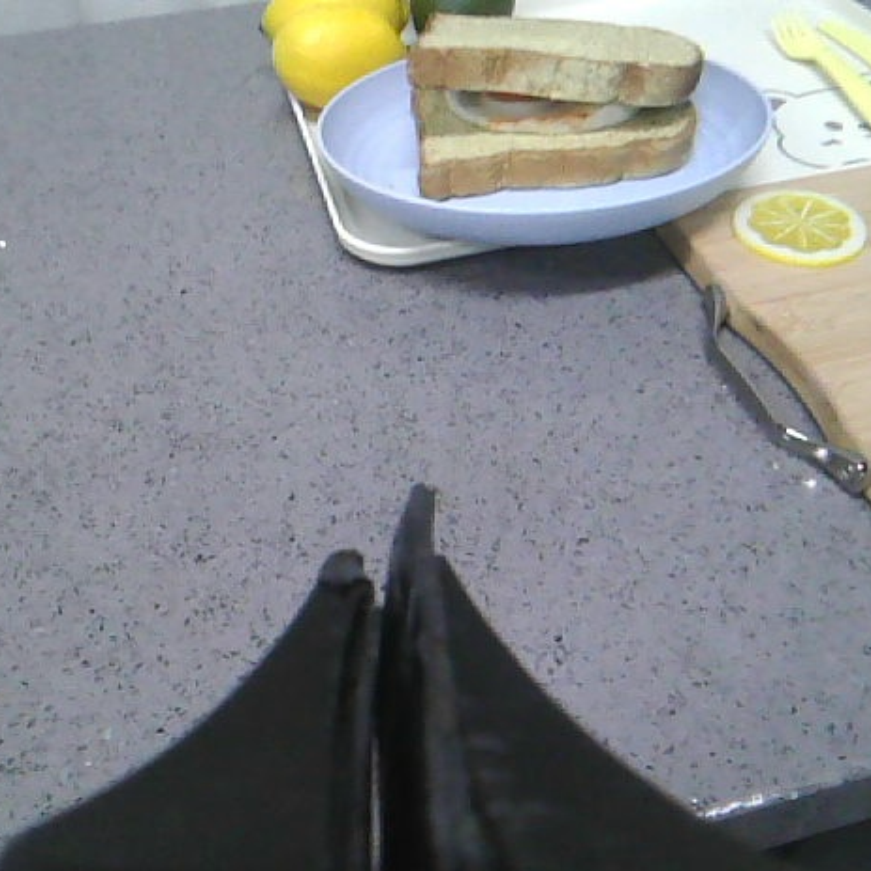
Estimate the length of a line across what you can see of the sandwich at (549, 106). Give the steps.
True size ≈ 14.4 cm
Endpoints: (412, 106), (693, 106)
Size in pixels = 693 - 412 = 281 px
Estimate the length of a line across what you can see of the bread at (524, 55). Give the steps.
True size ≈ 13.6 cm
Endpoints: (413, 45), (700, 72)
Size in pixels = sqrt((700 - 413)^2 + (72 - 45)^2) = 288 px
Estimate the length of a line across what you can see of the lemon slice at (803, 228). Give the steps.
True size ≈ 5.7 cm
Endpoints: (734, 228), (864, 228)
Size in pixels = 864 - 734 = 130 px
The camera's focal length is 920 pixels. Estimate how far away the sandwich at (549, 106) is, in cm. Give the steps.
Distance from the camera = focal length * true size / size in pixels = 920 * 14.4 / 281 = 47.1 cm
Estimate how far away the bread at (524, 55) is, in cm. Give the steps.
Distance from the camera = focal length * true size / size in pixels = 920 * 13.6 / 288 = 43.4 cm
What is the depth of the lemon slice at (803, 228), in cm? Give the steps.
Distance from the camera = focal length * true size / size in pixels = 920 * 5.7 / 130 = 40.3 cm
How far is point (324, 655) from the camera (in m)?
0.087
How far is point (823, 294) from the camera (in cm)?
39.2
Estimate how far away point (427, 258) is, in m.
0.439
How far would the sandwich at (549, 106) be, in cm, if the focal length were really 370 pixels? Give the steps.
Distance from the camera = focal length * true size / size in pixels = 370 * 14.4 / 281 = 19.0 cm
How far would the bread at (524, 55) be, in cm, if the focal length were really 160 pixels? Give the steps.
Distance from the camera = focal length * true size / size in pixels = 160 * 13.6 / 288 = 7.6 cm
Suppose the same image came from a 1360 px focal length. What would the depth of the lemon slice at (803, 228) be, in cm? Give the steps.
Distance from the camera = focal length * true size / size in pixels = 1360 * 5.7 / 130 = 59.6 cm
